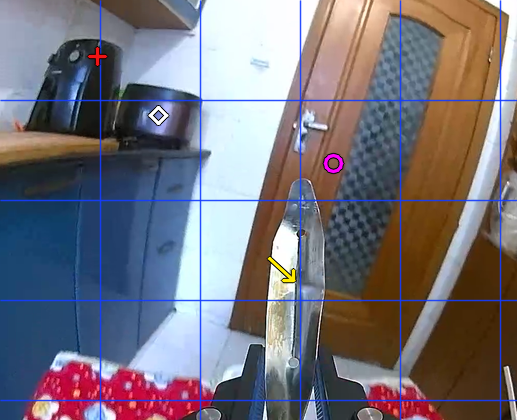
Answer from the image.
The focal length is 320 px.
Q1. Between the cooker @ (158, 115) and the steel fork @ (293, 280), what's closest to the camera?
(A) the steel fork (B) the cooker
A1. (A) the steel fork

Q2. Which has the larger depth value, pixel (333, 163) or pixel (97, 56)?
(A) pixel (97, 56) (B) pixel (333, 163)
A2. (B) pixel (333, 163)

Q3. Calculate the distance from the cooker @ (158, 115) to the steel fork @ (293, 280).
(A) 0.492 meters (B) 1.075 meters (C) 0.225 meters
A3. (B) 1.075 meters

